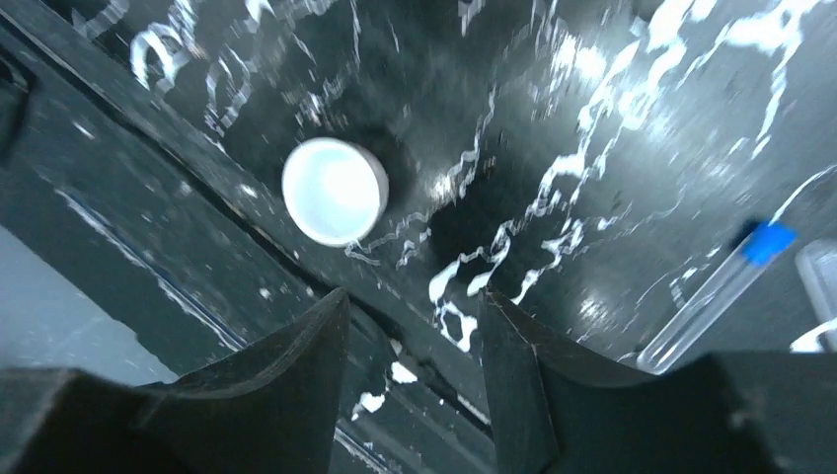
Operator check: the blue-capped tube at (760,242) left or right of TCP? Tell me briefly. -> Right for the blue-capped tube at (760,242).
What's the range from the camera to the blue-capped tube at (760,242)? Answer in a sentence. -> It's roughly 0.177 m from the lens.
